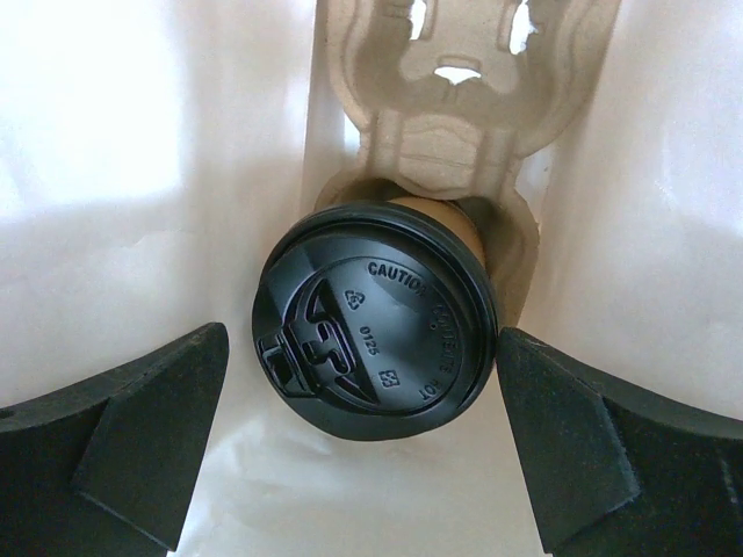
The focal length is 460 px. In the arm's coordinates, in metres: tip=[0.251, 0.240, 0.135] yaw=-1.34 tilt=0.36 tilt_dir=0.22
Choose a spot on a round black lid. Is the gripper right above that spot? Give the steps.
Round black lid: pixel (375, 325)
Where the gripper would land: (360, 334)
Gap right in the picture ≈ 0.005 m
Gap up in the picture ≈ 0.016 m
Picture right, in the arm's axes = (cos(yaw), sin(yaw)) = (cos(-1.34), sin(-1.34)) = (0.229, -0.973)
Picture up, in the arm's axes = (-sin(yaw), cos(yaw)) = (0.973, 0.229)
Move = gap right · picture right + gap up · picture up = 0.005 · (0.229, -0.973) + 0.016 · (0.973, 0.229) = (0.017, -0.001) m
Target = tip + move = (0.251, 0.240) + (0.017, -0.001) = (0.268, 0.239) m
Distance to move = √(0.017² + (-0.001)²) = 0.017 m
Lined up (within 0.02 m)? 0.017 < 0.02, so yes
